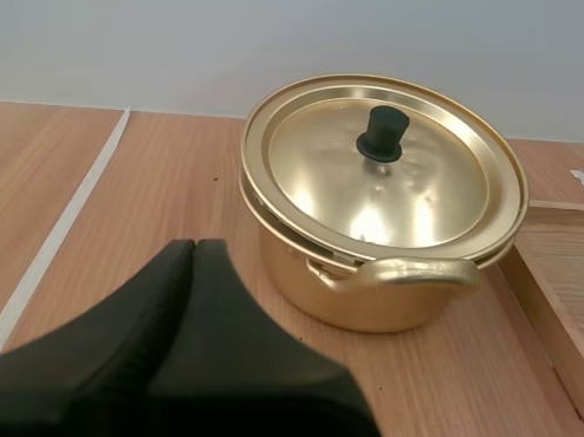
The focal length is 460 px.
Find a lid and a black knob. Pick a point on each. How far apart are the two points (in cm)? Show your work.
Lid: at (376, 167), depth ≈ 26.9 cm
Black knob: at (378, 143), depth ≈ 26.9 cm
Offset in the image plane ≈ 1.4 cm
Depth offset = 26.9 - 26.9 = 0.0 cm
Distance = √(offset in the image plane² + depth offset²) = √(1.4² + 0.0²) = 1.4 cm
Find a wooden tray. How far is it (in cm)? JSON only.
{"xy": [563, 268], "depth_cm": 31.5}
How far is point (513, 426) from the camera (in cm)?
22.9
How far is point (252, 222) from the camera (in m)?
0.355
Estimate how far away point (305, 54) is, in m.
0.459
